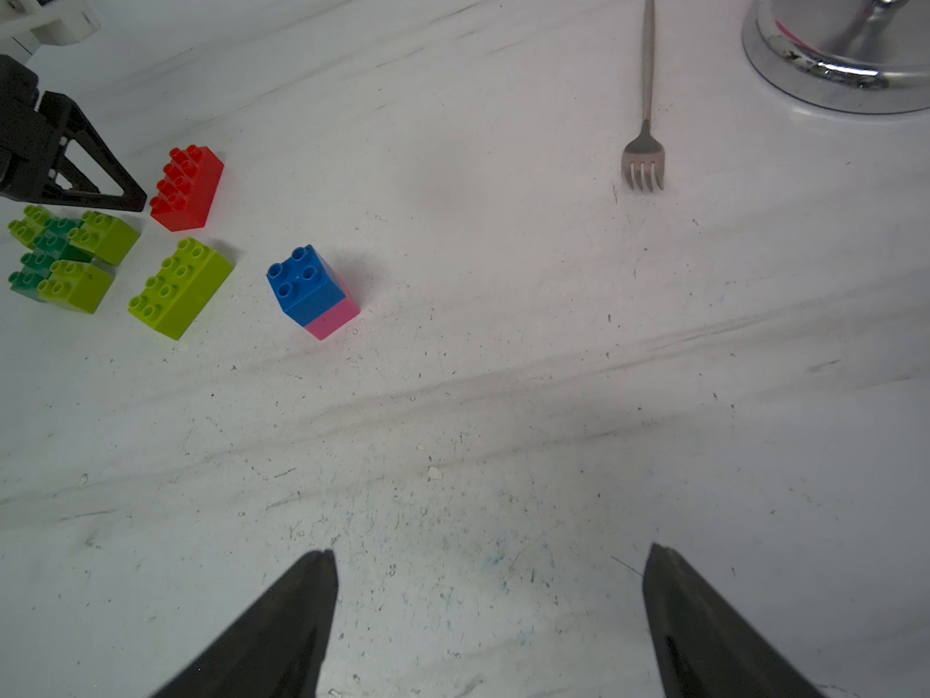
[request] For the fork seen at <643, 156> to be kept by the crop, which half of the frame should be trimmed off, left or right?
[reply] left
[request] Using pixel coordinates with the origin at the top-left corner, does the pink brick seen at <345, 309> have a larger x value than the fork seen at <643, 156>?
[reply] no
[request] Looking from the camera, where would a wedge on the pink brick seen at <345, 309> stop it from drifting sideways into the lime-green two-by-four brick seen at <178, 292>, right or left?
[reply] left
[request] Reading the picture as a north-up map, is the fork seen at <643, 156> further north than the lime-green two-by-four brick seen at <178, 292>?
[reply] yes
